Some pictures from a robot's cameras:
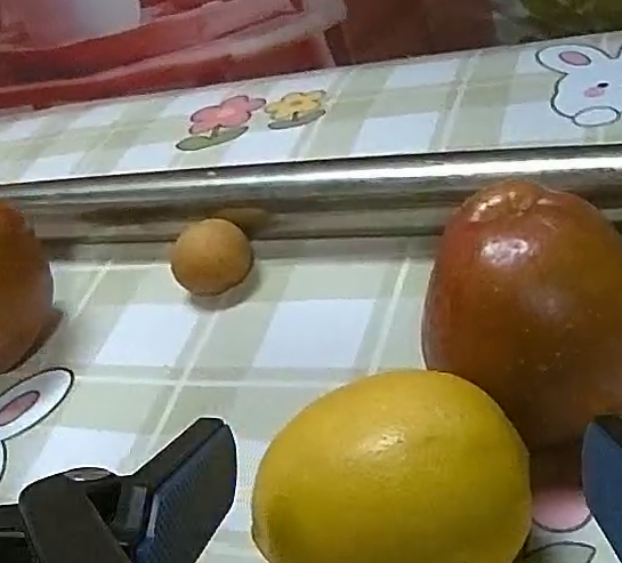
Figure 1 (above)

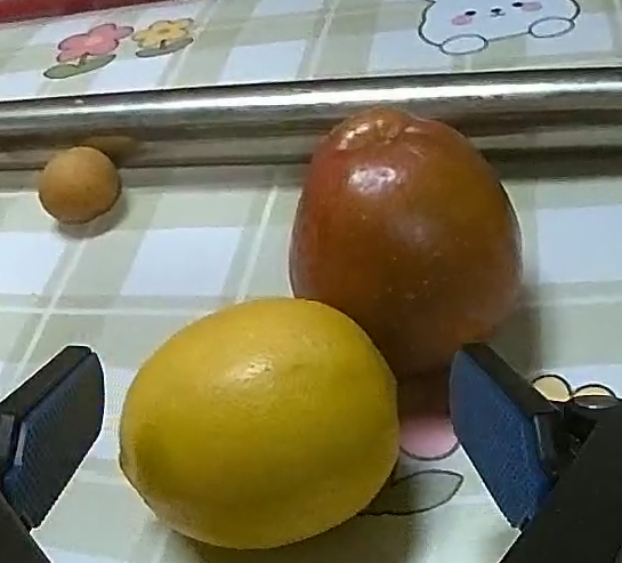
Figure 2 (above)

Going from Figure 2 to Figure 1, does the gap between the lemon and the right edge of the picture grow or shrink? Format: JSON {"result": "shrink"}
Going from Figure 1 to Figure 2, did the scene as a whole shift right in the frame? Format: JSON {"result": "no"}
